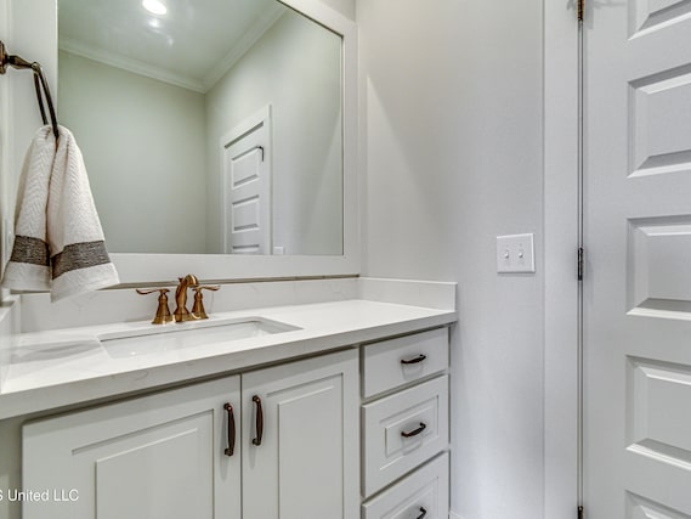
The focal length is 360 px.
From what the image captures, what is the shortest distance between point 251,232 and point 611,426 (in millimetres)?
1238

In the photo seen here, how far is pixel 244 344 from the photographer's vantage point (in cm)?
79

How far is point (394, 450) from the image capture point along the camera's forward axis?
1.04 meters

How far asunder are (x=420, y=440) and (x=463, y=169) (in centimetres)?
89

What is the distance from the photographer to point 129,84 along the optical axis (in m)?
1.12

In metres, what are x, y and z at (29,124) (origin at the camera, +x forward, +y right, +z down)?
(0.93, -0.78, -0.33)

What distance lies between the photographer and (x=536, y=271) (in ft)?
3.41

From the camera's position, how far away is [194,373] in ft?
2.26

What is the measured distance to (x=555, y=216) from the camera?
993mm

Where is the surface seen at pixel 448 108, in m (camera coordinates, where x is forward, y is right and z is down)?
(1.27, 0.37, -0.53)

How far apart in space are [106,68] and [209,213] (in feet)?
1.60

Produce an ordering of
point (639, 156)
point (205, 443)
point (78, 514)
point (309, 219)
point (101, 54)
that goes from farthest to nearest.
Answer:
point (309, 219) → point (101, 54) → point (639, 156) → point (205, 443) → point (78, 514)

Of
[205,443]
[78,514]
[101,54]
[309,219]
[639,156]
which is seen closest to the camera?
[78,514]

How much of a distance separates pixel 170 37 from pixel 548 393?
5.22 feet

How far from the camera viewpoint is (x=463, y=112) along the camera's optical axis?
1220mm

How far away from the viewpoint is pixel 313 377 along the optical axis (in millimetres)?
875

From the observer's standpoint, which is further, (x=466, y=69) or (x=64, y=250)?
(x=466, y=69)

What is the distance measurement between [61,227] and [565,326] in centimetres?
121

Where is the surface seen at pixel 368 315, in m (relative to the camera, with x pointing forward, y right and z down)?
(1.18, 0.08, 0.18)

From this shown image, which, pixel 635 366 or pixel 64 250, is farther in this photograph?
pixel 635 366

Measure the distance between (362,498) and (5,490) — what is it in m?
0.75

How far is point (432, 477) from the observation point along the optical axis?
3.84ft
